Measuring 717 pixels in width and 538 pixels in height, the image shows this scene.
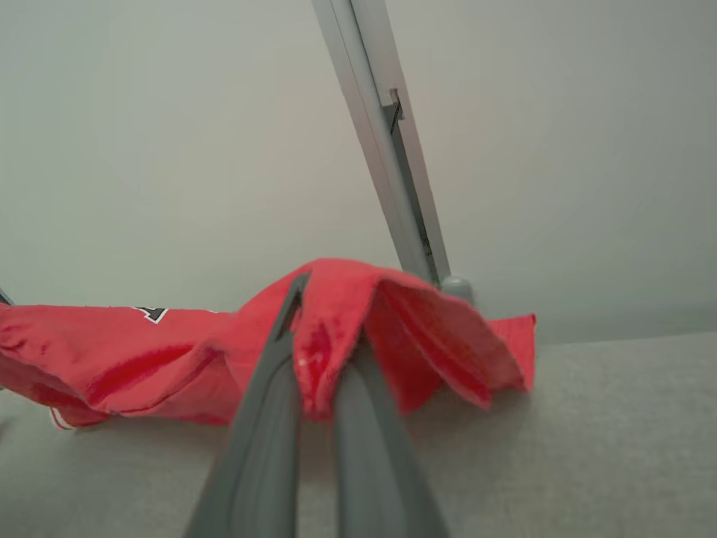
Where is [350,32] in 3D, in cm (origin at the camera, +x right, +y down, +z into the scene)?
(-0.8, -23.9, 36.1)

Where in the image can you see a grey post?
[385,149]

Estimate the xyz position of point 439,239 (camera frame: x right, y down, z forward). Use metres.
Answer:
(0.100, -0.038, 0.469)

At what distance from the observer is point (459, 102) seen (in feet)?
1.24

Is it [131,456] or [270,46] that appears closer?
[131,456]

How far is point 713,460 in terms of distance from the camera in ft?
0.59

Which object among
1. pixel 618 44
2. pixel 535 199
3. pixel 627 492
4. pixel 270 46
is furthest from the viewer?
pixel 535 199

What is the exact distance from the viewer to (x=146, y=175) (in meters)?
0.49

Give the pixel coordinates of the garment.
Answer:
(145,351)

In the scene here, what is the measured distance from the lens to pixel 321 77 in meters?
0.39

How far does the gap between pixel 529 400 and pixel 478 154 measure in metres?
0.26

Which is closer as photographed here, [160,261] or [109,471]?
[109,471]

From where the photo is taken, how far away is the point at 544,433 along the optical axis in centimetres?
21.5

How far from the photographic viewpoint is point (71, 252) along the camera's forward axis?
610mm

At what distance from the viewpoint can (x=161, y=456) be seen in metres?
0.26

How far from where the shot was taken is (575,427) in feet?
0.70

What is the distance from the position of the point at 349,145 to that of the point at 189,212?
262 mm

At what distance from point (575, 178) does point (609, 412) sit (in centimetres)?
26.6

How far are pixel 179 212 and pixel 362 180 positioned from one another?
0.28 metres
